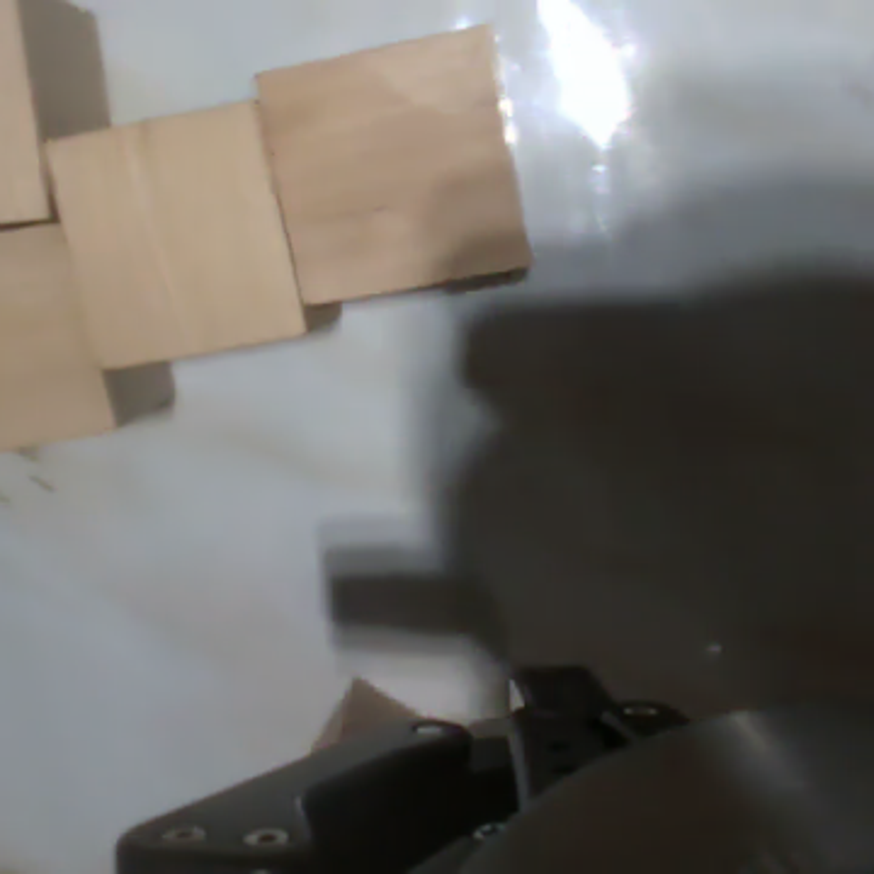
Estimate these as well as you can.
**Question:** Looking at the picture, what's the actual width of the block at pixel column 394, row 173? (in cm) No need to be exact.
**Answer:** About 5 cm

**Question:** What's the range from the camera to the block at pixel column 394, row 173? (in cm) No need to be exact.
**Answer:** About 23 cm

